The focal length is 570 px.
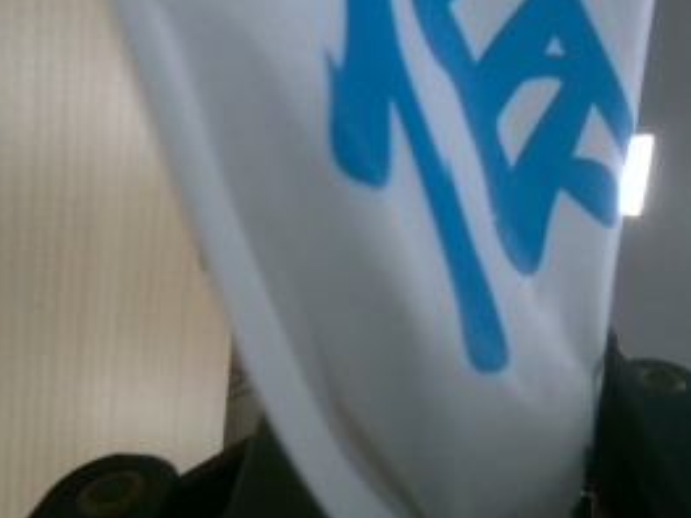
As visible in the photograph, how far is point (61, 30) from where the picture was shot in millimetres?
208

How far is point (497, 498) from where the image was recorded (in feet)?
0.228

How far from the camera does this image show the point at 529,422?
2.72 inches

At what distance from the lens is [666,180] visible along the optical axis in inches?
76.30

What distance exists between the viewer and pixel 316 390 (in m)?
0.068

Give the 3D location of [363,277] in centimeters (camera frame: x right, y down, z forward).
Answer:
(0.2, 0.2, 6.5)

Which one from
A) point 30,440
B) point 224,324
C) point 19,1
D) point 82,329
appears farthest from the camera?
point 224,324

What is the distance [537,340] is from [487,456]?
1.6 cm

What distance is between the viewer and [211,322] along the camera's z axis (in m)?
0.440

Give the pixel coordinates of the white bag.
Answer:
(424, 198)

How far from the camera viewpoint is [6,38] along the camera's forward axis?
0.595 feet

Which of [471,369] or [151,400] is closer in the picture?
[471,369]

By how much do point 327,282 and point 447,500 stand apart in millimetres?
31

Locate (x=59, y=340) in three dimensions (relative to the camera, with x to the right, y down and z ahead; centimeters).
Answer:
(-11.0, 3.2, 23.3)

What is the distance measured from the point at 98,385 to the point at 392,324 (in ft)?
0.791

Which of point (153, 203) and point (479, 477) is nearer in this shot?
point (479, 477)

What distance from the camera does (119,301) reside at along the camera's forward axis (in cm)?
28.1
